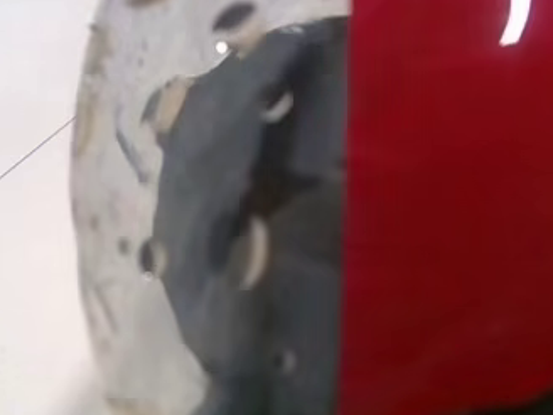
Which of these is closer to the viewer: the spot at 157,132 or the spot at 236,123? the spot at 236,123
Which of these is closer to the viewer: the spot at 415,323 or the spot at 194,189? the spot at 415,323
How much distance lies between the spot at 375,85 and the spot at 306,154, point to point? about 1.4 cm
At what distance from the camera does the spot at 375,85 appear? about 9.6 cm
